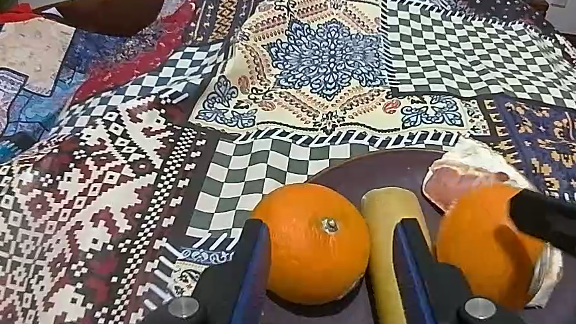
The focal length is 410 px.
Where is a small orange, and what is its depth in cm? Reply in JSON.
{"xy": [320, 237], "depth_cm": 18.1}
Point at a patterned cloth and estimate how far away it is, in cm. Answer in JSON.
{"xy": [287, 63], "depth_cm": 39.4}
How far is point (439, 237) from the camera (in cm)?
18.6
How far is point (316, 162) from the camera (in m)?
0.288
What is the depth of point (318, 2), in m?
0.455
